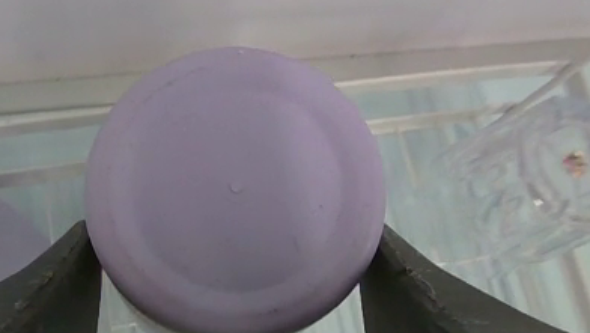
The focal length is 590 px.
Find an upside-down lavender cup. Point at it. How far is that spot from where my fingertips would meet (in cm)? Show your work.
Where the fingertips would meet: pixel (235, 237), depth ≈ 14.9 cm
Upside-down lavender cup: pixel (235, 196), depth ≈ 11.4 cm
Forward = object depth - fingertip depth = 11.4 - 14.9 = -3.5 cm
Right of the fingertips ≈ 0.0 cm
Down from the fingertips ≈ -1.2 cm
Distance = sqrt(forward^2 + right^2 + down^2) = sqrt((-3.5)^2 + 0.0^2 + (-1.2)^2) = 3.7 cm
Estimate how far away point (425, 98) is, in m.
0.417
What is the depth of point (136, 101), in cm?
11.9
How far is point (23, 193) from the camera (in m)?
0.353
